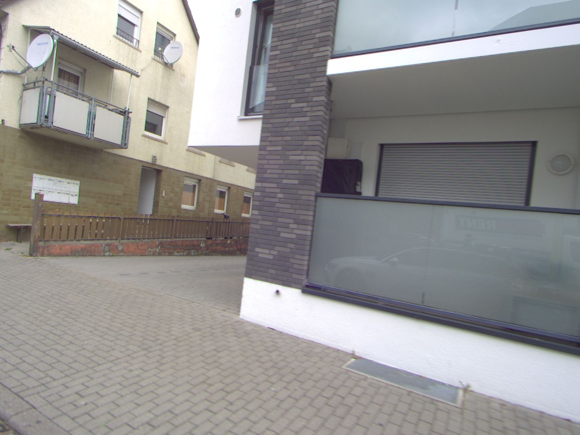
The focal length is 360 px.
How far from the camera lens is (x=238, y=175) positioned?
18131mm

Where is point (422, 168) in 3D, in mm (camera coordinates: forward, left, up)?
(5908, -2111, 753)

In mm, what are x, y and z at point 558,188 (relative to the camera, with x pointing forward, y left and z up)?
(4953, -3523, 366)

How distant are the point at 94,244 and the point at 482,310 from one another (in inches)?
349

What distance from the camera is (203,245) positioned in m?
12.9

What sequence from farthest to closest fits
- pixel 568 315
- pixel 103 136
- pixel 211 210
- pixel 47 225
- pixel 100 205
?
pixel 211 210 > pixel 100 205 > pixel 103 136 > pixel 47 225 > pixel 568 315

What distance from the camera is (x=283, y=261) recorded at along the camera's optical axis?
475 centimetres

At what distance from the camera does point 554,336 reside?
343 centimetres

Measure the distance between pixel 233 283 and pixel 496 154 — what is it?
523 centimetres

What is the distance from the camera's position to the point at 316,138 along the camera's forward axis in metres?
4.65

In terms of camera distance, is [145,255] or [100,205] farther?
[100,205]

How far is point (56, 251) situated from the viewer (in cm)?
818

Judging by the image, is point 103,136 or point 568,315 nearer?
point 568,315

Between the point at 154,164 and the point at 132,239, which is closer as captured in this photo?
the point at 132,239

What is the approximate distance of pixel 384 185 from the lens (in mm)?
6146

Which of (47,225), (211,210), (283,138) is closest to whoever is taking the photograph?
(283,138)

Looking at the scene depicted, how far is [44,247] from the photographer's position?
26.1 ft

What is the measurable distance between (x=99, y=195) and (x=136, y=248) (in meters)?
2.65

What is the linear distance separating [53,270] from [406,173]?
6820 mm

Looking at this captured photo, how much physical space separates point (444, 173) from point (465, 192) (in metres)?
0.41

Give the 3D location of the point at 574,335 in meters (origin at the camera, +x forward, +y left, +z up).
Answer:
(3.41, -2.60, -1.04)

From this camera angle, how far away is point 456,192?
5.65 meters

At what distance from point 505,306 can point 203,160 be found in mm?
13727
